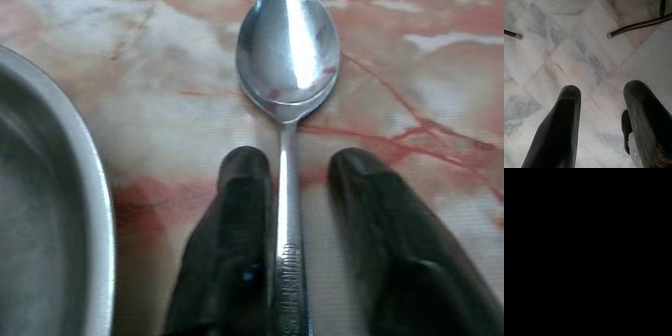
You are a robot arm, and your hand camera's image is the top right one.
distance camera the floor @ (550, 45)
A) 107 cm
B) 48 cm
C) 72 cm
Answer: C)
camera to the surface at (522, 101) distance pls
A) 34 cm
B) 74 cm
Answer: B)
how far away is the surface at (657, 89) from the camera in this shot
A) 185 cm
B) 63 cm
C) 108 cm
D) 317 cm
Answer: B)
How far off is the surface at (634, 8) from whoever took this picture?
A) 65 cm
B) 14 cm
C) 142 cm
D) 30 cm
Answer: A)
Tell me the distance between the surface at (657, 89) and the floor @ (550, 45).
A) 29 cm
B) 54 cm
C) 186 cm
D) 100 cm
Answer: B)
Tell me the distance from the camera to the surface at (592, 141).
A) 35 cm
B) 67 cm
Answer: B)
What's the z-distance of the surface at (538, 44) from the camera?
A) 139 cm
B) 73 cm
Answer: B)
